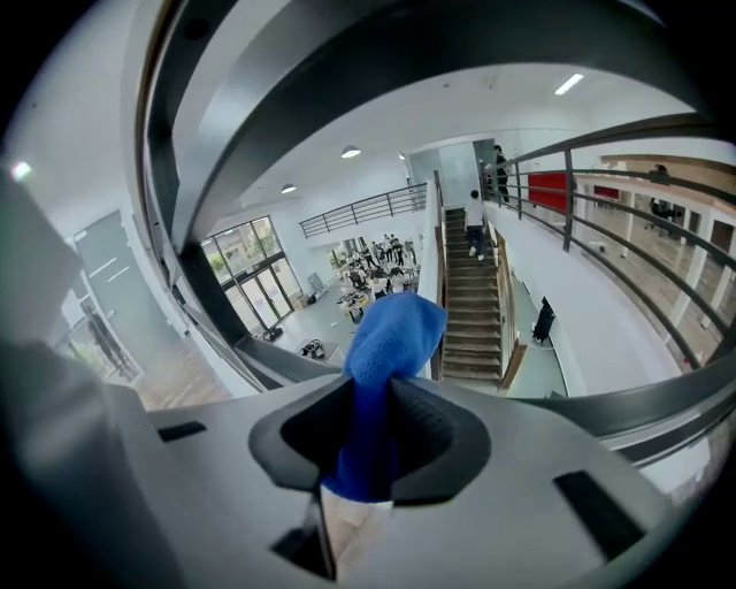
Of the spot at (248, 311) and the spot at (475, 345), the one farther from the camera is the spot at (248, 311).
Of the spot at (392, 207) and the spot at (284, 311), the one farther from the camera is the spot at (284, 311).
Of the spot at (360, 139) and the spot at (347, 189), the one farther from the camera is the spot at (347, 189).
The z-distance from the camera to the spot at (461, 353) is 3.3 m.
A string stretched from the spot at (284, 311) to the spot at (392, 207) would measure 6.4 m.
